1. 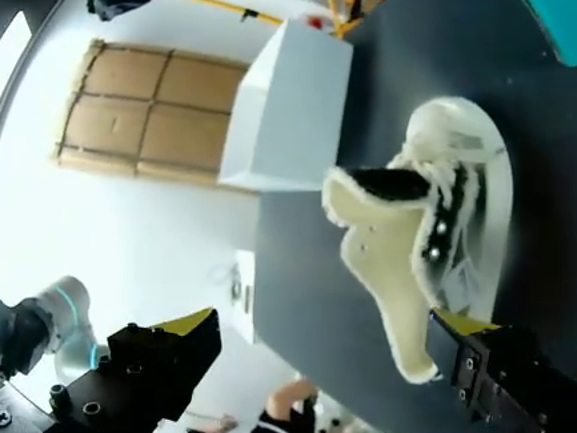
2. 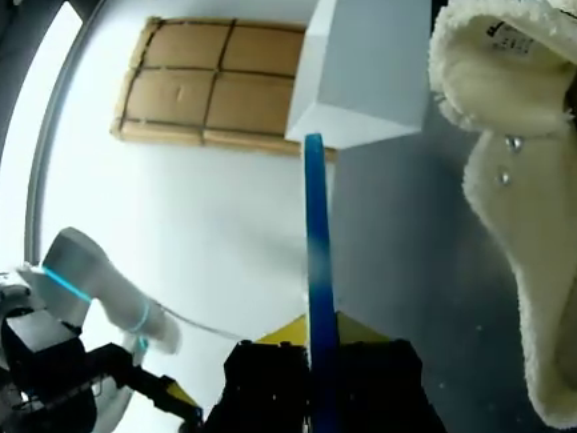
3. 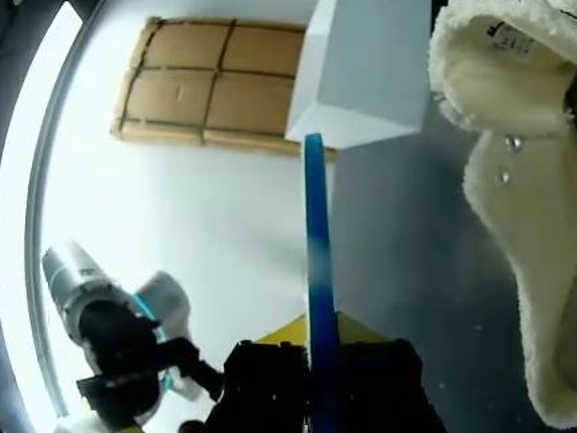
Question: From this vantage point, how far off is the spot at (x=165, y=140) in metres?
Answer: 1.424 m

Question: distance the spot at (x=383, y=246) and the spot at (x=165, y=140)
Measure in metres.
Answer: 1.396 m

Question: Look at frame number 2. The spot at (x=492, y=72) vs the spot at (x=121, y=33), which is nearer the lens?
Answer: the spot at (x=492, y=72)

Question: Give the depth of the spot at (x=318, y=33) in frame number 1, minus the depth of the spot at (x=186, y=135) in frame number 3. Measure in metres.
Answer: -0.939 m

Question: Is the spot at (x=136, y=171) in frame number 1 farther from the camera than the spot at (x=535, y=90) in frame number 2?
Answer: yes

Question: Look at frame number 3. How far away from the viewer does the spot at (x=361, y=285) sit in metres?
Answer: 0.454 m

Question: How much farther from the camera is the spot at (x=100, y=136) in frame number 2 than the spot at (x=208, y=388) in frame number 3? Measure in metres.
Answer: 1.202 m

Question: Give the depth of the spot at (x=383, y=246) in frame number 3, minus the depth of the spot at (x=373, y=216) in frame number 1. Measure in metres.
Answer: 0.174 m

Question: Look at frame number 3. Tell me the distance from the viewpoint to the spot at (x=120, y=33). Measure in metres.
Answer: 1.414 m

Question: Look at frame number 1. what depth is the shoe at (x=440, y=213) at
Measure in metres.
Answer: 0.162 m

